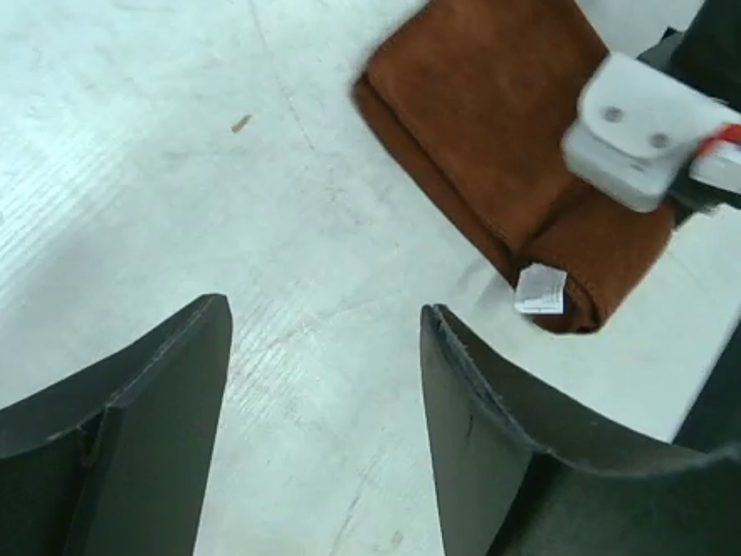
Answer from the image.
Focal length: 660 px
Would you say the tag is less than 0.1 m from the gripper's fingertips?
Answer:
No.
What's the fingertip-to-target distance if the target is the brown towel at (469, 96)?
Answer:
Around 0.252 m.
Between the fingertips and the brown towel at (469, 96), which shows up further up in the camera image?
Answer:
The brown towel at (469, 96).
